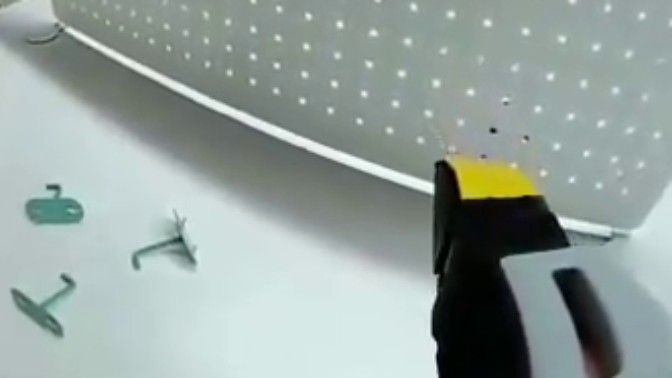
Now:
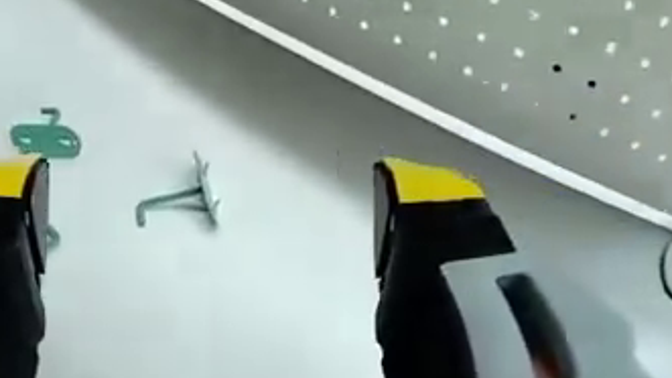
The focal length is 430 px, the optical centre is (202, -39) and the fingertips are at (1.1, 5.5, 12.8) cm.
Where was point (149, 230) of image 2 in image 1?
[143, 273]
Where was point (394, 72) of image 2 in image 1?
[359, 125]
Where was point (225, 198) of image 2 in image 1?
[201, 244]
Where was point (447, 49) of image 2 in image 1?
[407, 97]
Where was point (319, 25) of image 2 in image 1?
[294, 88]
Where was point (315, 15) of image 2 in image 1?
[290, 80]
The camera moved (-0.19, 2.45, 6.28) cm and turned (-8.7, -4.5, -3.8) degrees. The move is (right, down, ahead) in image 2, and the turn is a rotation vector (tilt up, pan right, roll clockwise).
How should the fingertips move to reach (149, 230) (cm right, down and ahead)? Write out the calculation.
Match in image 1: (143, 273)
Lens distortion: too large to triangulate
Depth by eye ≈ 19.1 cm
Right of the camera ≈ -2.8 cm
Down from the camera ≈ 14.0 cm
Offset = (right, down, depth) − fingertips = (-2.8, 14.0, 19.1) − (1.1, 5.5, 12.8) = (-3.9, 8.5, 6.3) cm
Is that point where the fingertips would close? no
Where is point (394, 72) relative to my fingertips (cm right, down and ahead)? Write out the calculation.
Match in image 1: (359, 125)
Lens distortion: too large to triangulate
Depth by eye ≈ 26.2 cm
Right of the camera ≈ 12.9 cm
Down from the camera ≈ 7.4 cm
Offset = (right, down, depth) − fingertips = (12.9, 7.4, 26.2) − (1.1, 5.5, 12.8) = (11.8, 1.9, 13.4) cm
Is that point where the fingertips would close? no
